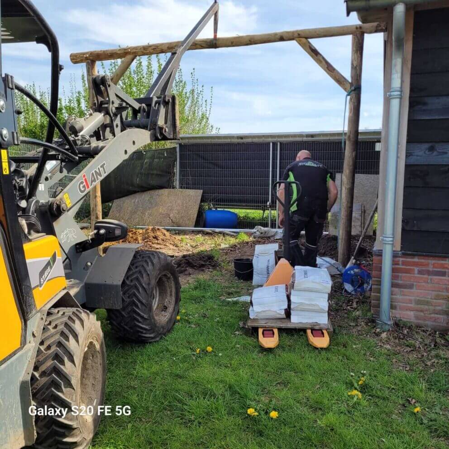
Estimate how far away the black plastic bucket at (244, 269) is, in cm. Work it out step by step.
Endpoints: (243, 257), (243, 281)
Actual size ≈ 35.4 cm
Apparent size = 281 - 257 = 24 px
Focal length ≈ 400 px
Depth = focal length · actual size / apparent size = 400 · 35.4 / 24 = 590.0 cm
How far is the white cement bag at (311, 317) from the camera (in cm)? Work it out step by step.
Endpoints: (290, 316), (328, 318)
Actual size ≈ 36.7 cm
Apparent size = √((328 - 290)² + (318 - 316)²) = 38 px
Depth = focal length · actual size / apparent size = 400 · 36.7 / 38 = 386.3 cm
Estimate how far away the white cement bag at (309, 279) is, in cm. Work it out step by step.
Endpoints: (291, 278), (332, 282)
Actual size ≈ 39.4 cm
Apparent size = √((332 - 291)² + (282 - 278)²) = 41 px
Depth = focal length · actual size / apparent size = 400 · 39.4 / 41 = 384.4 cm
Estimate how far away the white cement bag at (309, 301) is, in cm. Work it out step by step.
Endpoints: (290, 300), (328, 302)
Actual size ≈ 37.4 cm
Apparent size = √((328 - 290)² + (302 - 300)²) = 38 px
Depth = focal length · actual size / apparent size = 400 · 37.4 / 38 = 393.7 cm
